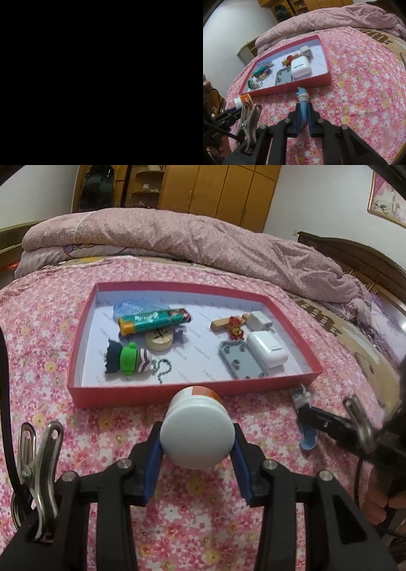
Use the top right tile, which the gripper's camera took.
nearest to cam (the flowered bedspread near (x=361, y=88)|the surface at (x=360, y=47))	The flowered bedspread near (x=361, y=88)
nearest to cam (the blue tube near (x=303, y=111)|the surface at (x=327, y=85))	The blue tube near (x=303, y=111)
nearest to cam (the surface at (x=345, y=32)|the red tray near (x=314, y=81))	The red tray near (x=314, y=81)
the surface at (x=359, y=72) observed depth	11.8 cm
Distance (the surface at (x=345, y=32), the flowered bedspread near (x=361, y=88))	33.0 cm
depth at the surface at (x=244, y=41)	121.6 cm
